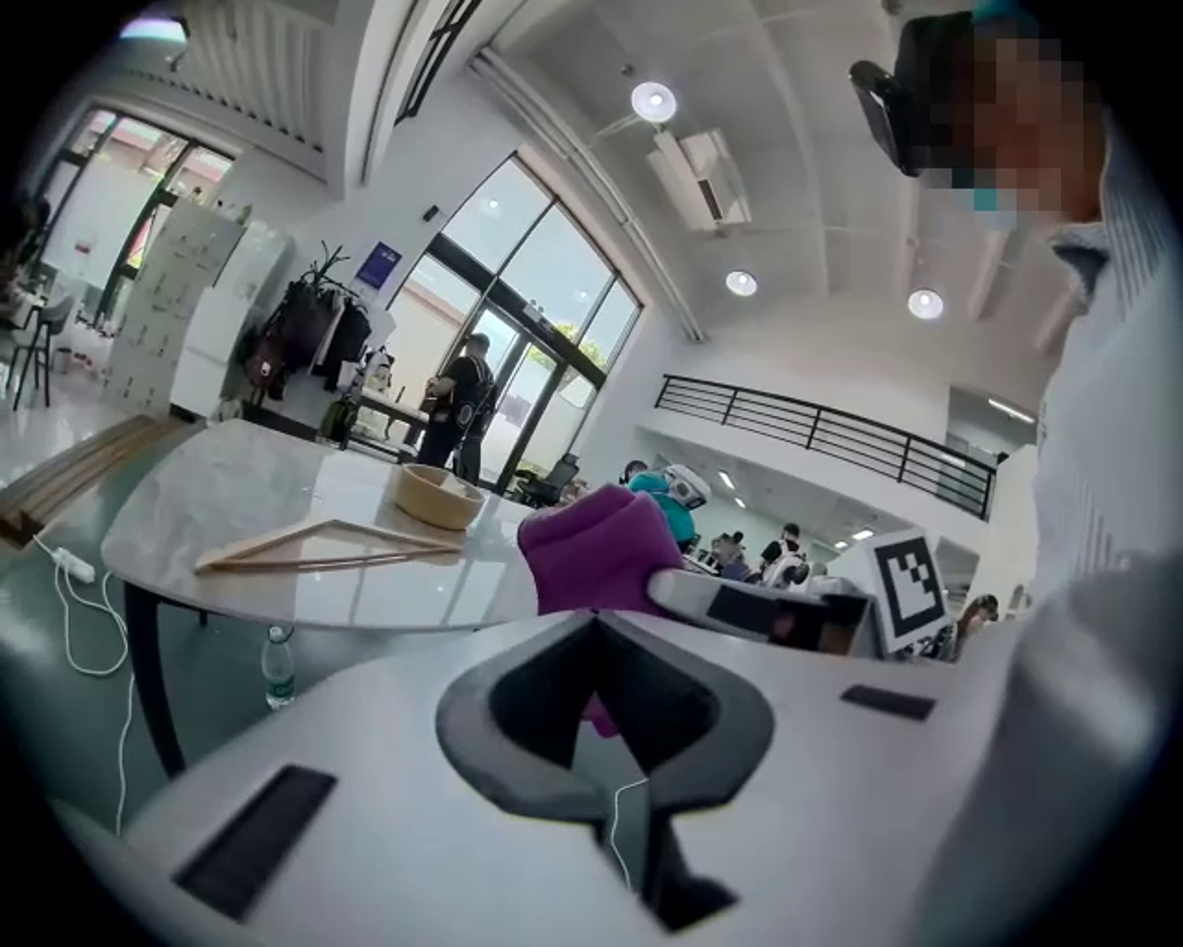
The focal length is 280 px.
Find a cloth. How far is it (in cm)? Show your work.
Position in the image: (597, 548)
Opposite edges: (520, 550), (679, 550)
Size in the image = 679 - 520 = 159 px
True size ≈ 11.1 cm
Distance = focal length · true size / size in the image = 280 · 11.1 / 159 = 19.5 cm
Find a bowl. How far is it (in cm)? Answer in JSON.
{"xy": [440, 498], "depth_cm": 57.5}
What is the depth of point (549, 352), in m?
4.080
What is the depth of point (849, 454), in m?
3.289
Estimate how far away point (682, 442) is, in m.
5.288
